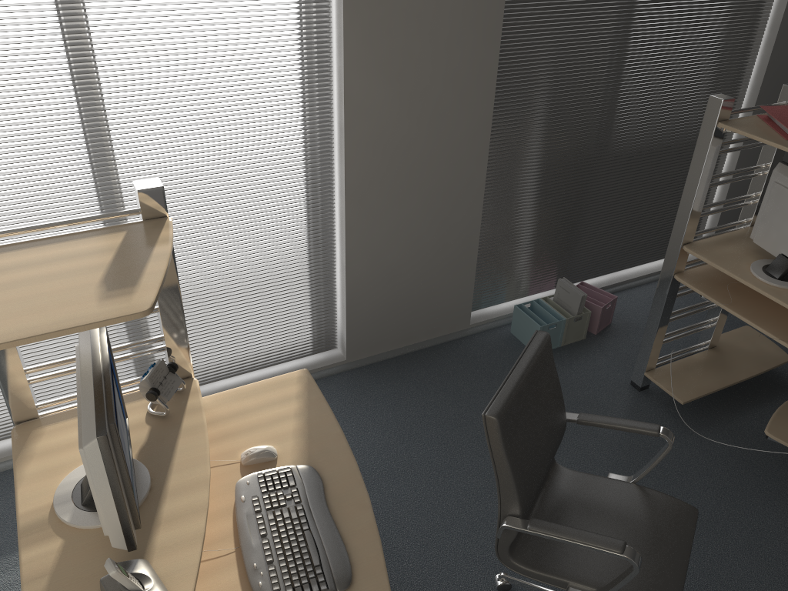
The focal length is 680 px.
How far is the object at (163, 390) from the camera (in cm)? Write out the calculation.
Edges: (174, 372), (148, 412)
Real span ≈ 14.7 cm
Span in the image = √((174 − 148)² + (412 − 372)²) = 48 px
Distance from the camera = focal length × real span ÷ span in the image = 680 × 14.7 ÷ 48 = 208.2 cm
